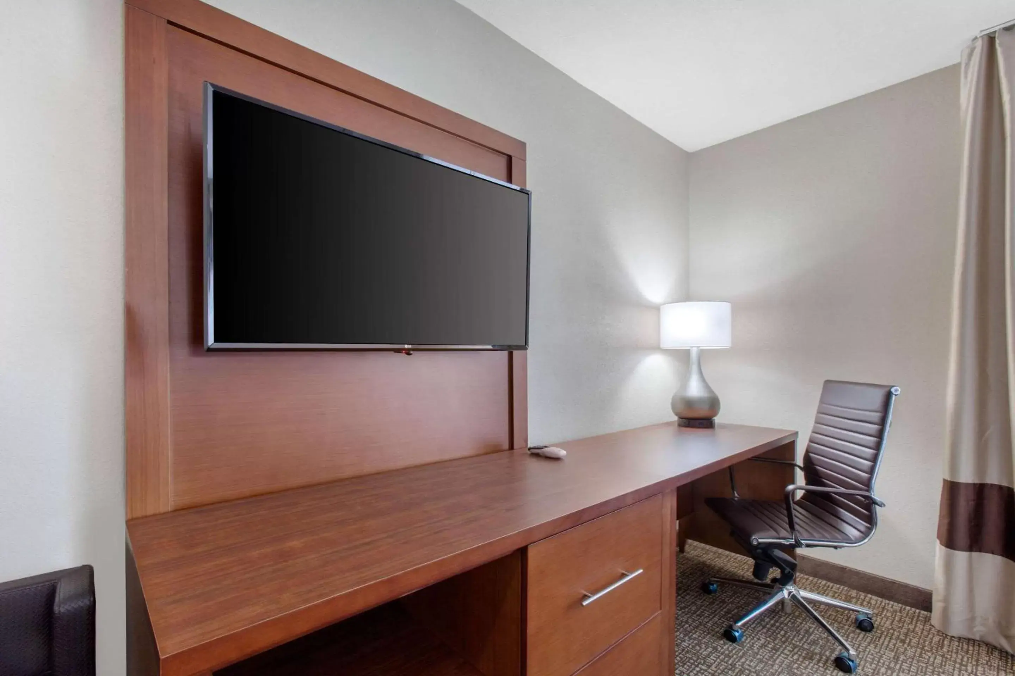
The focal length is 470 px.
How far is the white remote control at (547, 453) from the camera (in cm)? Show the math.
Edge pixels: (527, 448), (566, 455)
Physical span across the line of sight ≈ 14.7 cm
Span in the image = sqrt((566 - 527)^2 + (455 - 448)^2) = 40 px
Depth = focal length * physical span / span in the image = 470 * 14.7 / 40 = 172.7 cm
